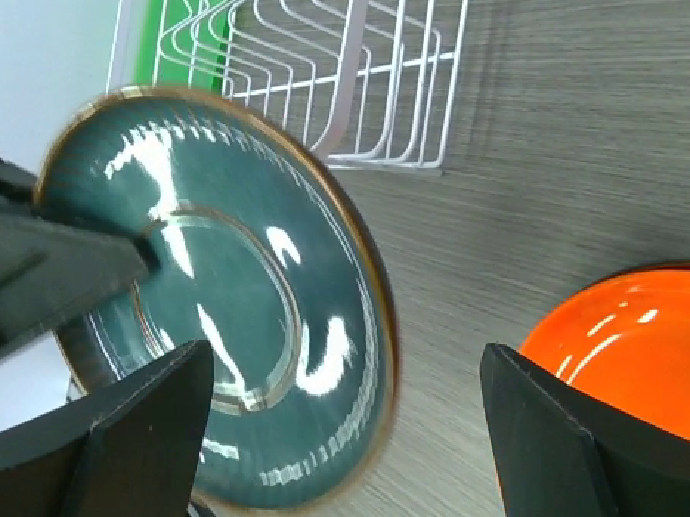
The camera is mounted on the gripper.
**depth from camera for pixel (281, 296)
[a] 17 cm
[b] 8 cm**
a

**Which of pixel (630, 225) and pixel (272, 0) is at the greater distance from the camera?
[a] pixel (630, 225)
[b] pixel (272, 0)**
b

**When you look at this photo, can you tell me which of the two, pixel (643, 297) or pixel (214, 324), is positioned farther away from the camera that took it?
[a] pixel (643, 297)
[b] pixel (214, 324)**
a

**Identify whichever of pixel (519, 291) and pixel (76, 101) lies farther from the camera.
[a] pixel (76, 101)
[b] pixel (519, 291)**
a

**Report the point-to-point distance between pixel (281, 296) and pixel (519, 291).
[a] 37 cm
[b] 18 cm**
b

